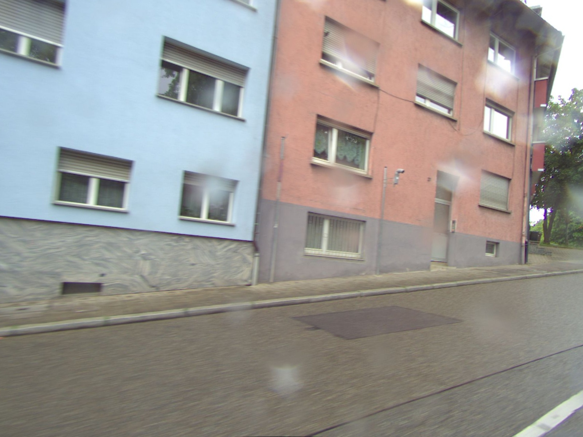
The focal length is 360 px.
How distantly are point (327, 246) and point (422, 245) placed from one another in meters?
3.87

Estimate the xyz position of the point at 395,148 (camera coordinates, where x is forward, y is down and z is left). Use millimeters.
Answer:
(11687, -2166, -3333)

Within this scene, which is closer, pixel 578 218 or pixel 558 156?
pixel 558 156

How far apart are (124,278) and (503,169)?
14.8m

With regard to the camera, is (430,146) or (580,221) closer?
(430,146)

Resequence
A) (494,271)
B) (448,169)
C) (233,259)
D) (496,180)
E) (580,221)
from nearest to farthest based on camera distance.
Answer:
(233,259) < (494,271) < (448,169) < (496,180) < (580,221)

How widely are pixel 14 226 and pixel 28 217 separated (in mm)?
262

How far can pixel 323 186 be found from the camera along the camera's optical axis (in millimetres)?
10163

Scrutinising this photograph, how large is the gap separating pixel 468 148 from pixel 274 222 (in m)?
8.97

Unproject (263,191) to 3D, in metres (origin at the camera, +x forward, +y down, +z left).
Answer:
(9.13, -0.66, 0.71)

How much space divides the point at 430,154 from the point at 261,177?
22.0ft

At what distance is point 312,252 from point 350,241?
171cm

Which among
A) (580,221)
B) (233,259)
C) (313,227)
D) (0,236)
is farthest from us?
(580,221)

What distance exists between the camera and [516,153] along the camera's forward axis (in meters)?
15.7

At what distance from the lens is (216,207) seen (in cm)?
883

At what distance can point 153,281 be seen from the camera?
302 inches

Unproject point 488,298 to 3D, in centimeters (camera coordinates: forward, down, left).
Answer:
(789, 167, -427)

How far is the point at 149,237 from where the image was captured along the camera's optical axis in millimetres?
7605

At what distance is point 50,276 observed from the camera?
6646 millimetres

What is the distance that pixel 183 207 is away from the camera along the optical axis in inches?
326

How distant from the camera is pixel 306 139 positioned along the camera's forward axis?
986 centimetres

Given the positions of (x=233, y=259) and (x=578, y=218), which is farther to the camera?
(x=578, y=218)

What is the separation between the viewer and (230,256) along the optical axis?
8653 millimetres
